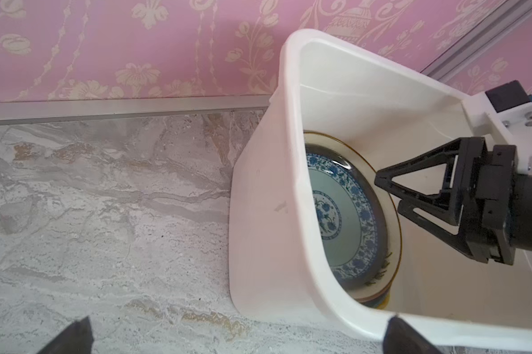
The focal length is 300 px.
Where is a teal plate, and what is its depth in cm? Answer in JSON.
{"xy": [350, 213], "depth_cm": 35.3}
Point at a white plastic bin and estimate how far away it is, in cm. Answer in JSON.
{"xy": [346, 94], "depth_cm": 31.9}
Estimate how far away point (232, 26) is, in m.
0.351
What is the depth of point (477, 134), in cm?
29.2
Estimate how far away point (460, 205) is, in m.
0.235
